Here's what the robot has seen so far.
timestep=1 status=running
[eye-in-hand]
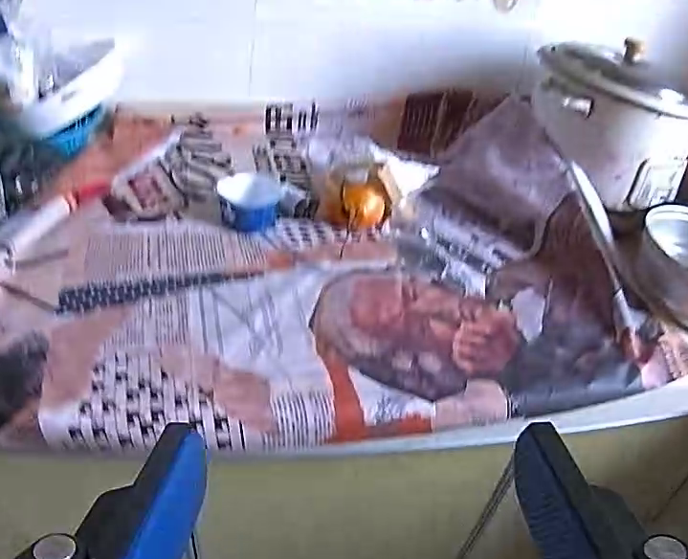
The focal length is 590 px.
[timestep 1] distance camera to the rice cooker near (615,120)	24.9 inches
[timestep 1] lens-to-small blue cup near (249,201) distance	24.5 inches
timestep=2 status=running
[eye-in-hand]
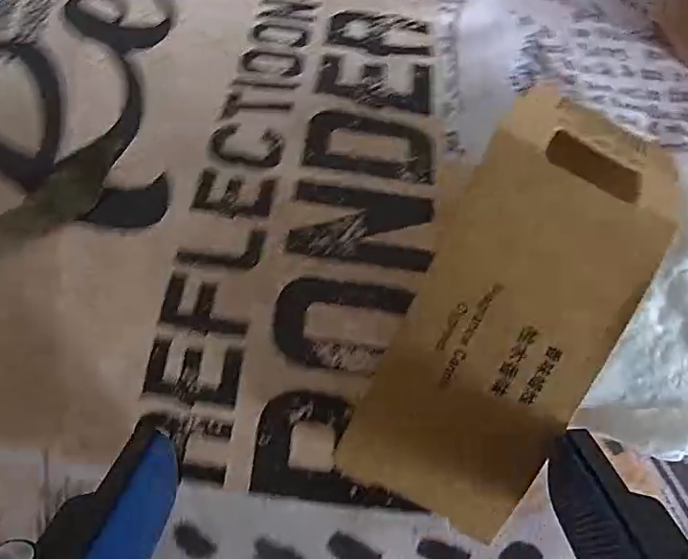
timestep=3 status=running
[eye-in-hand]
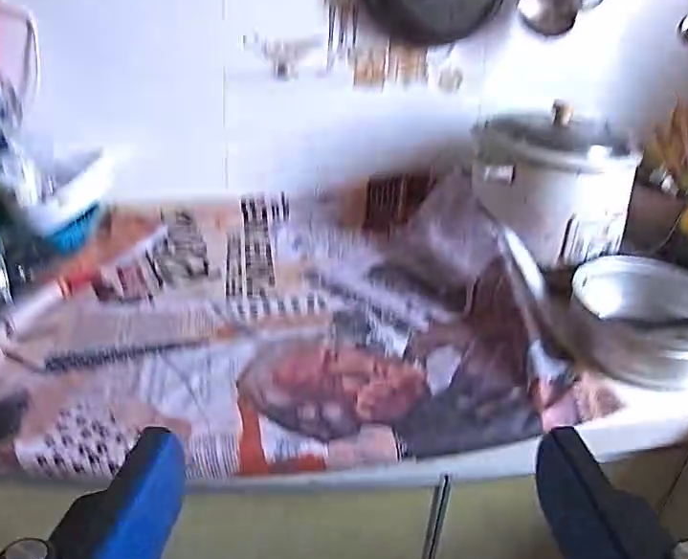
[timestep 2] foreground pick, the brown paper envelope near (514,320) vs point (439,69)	The brown paper envelope near (514,320)
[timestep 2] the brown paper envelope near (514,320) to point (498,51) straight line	5.8 inches
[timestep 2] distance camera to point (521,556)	4.6 inches
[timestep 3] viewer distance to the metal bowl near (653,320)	26.2 inches
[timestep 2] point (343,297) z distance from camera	5.8 inches
